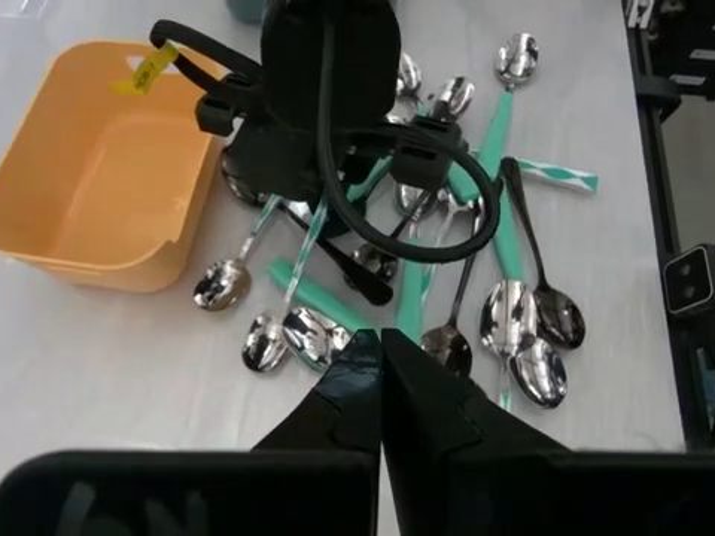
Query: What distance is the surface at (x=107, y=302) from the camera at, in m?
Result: About 0.381 metres
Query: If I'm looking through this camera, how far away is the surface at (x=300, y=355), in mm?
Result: About 362 millimetres
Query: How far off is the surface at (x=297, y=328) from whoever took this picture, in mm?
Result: About 369 millimetres
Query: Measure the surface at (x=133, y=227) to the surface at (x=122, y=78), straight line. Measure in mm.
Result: About 137 millimetres
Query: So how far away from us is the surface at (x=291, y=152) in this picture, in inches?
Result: About 10.2 inches
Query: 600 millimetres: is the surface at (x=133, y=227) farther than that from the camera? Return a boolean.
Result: False
